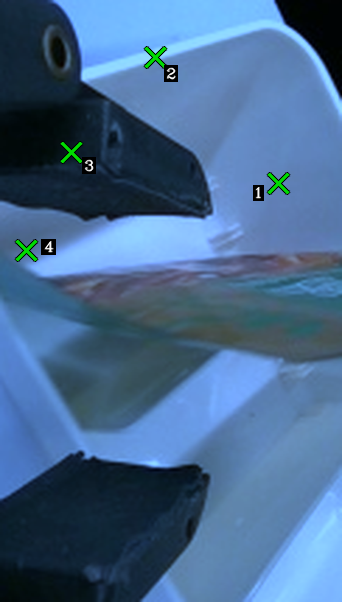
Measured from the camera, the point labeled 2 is 7.2 inches away.
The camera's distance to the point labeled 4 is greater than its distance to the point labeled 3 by 6.8 inches.
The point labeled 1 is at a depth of 10.3 inches.
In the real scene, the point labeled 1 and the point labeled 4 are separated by 4.3 inches, point to point.
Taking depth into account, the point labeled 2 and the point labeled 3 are 4.9 inches apart.
